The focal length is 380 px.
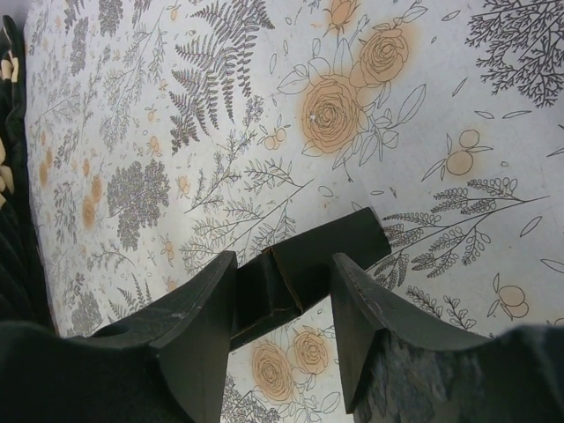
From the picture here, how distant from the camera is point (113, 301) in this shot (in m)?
0.427

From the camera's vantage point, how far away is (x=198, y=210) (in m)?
0.303

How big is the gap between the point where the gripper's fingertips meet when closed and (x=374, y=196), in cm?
7.2

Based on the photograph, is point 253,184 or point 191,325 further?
point 253,184

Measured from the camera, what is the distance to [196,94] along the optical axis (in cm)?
29.9

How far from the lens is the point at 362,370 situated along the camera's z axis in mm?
85

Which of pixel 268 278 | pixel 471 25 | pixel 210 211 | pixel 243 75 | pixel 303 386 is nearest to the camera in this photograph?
pixel 268 278

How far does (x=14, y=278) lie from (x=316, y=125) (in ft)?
1.856

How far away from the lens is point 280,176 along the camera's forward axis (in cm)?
24.1

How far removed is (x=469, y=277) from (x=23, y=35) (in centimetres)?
74.2

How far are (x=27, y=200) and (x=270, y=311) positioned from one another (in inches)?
26.21

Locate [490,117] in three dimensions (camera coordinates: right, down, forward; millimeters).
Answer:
(87, -39, 158)

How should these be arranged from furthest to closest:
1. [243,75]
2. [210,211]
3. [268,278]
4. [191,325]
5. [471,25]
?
[210,211] > [243,75] > [471,25] > [268,278] > [191,325]

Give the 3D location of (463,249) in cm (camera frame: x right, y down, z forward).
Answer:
(8.1, 1.7, 16.7)

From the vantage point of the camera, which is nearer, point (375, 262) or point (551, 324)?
point (551, 324)

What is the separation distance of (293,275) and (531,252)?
3.78 inches

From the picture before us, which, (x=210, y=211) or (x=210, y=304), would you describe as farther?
(x=210, y=211)

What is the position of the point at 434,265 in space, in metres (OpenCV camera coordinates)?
(0.071, 0.025, 0.177)

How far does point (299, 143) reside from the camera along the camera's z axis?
9.02 inches

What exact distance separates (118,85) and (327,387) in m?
0.347

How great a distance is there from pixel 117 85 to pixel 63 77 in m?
0.165

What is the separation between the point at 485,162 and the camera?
160mm

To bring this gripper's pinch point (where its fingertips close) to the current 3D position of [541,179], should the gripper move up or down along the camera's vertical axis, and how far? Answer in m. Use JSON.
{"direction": "up", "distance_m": 0.033}

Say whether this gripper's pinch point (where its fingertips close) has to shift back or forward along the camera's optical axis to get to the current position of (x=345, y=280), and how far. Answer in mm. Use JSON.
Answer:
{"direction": "back", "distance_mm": 37}

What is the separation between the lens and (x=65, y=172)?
0.511 metres

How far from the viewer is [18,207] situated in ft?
2.067

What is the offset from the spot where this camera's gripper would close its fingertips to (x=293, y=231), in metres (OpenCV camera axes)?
(0.006, -0.008, 0.087)
